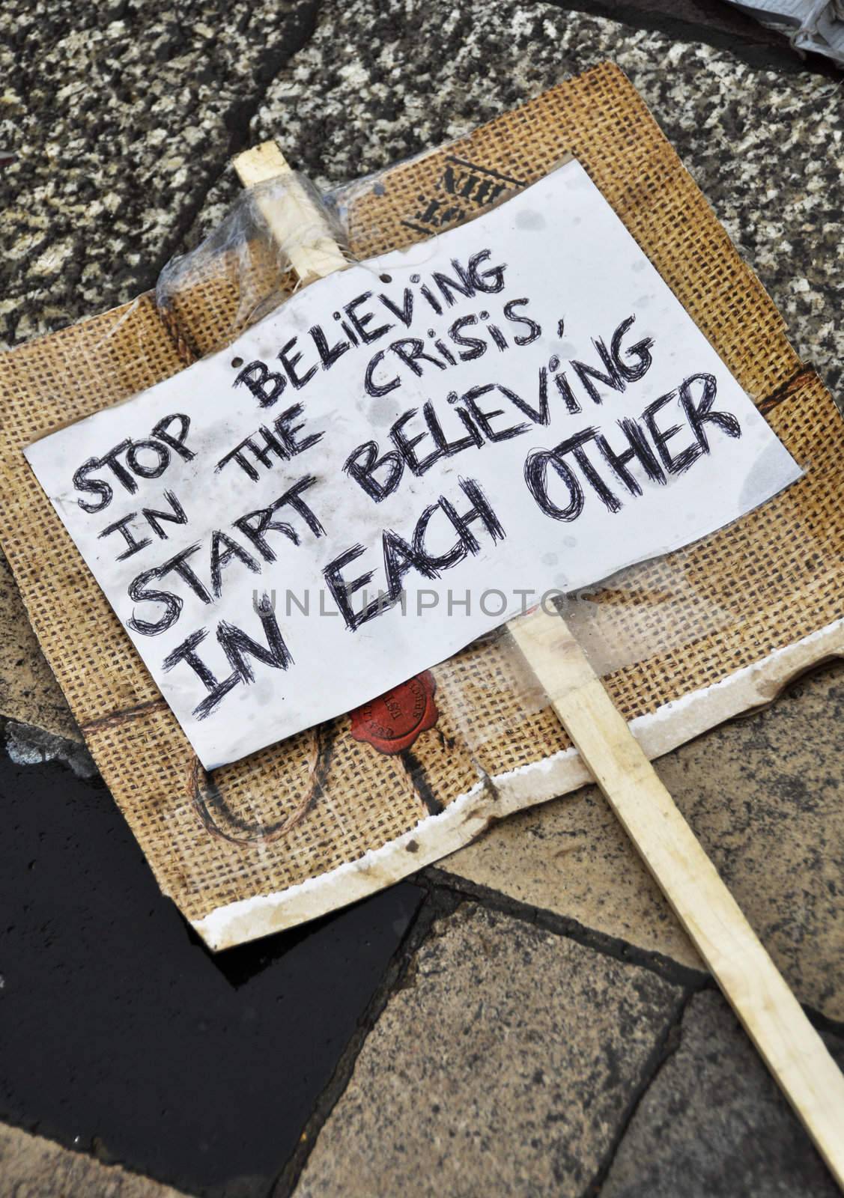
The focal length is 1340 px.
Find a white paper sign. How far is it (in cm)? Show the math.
Location: (404, 467)
Endpoints: (111, 599), (698, 335)
Span in the image = sqrt((698 - 111)^2 + (599 - 335)^2) = 644 px
Real span: about 41.0 cm
Depth = focal length * real span / span in the image = 1340 * 41.0 / 644 = 85.3 cm
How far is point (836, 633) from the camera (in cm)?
81.2
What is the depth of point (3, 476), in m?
0.897
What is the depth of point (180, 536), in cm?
86.3
